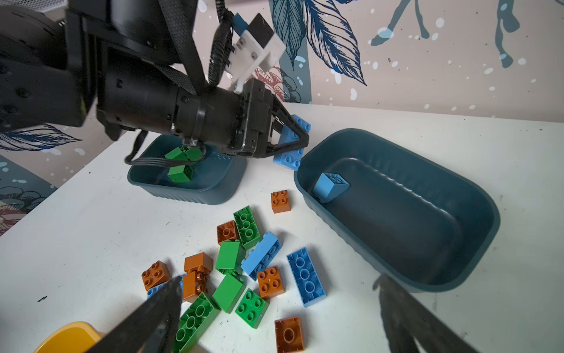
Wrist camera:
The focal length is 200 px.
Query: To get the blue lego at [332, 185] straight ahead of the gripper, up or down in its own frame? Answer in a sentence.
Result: In the tool frame, the vertical direction toward the blue lego at [332, 185] is down.
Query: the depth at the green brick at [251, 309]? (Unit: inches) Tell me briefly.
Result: Depth: 10.3in.
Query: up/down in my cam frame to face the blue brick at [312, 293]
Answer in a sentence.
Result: Head down to aim at the blue brick at [312, 293].
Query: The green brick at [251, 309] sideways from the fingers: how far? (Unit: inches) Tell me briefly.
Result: Best guess: 1.5in to the left.
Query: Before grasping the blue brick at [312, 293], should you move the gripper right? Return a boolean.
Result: true
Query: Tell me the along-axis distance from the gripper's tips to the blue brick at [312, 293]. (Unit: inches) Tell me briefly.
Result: Roughly 4.2in.
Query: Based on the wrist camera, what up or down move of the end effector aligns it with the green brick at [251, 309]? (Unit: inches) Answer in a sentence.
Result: Jog 7.1in down.
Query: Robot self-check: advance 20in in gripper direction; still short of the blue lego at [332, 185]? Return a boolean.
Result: false
